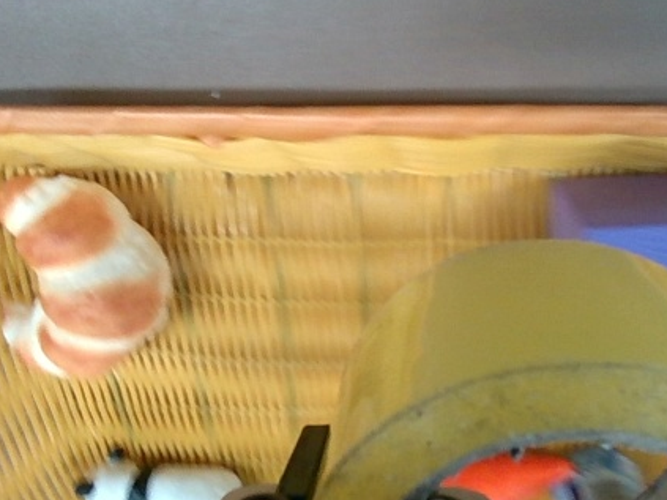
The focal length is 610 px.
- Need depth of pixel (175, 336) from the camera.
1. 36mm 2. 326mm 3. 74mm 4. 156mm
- 2
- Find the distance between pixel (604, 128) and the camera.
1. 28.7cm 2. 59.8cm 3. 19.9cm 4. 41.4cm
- 3
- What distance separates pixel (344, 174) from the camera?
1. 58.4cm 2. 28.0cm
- 2
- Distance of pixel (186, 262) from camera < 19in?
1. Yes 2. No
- 1
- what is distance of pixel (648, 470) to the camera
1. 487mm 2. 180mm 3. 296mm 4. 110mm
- 3
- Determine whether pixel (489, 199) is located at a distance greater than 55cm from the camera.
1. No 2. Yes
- 1
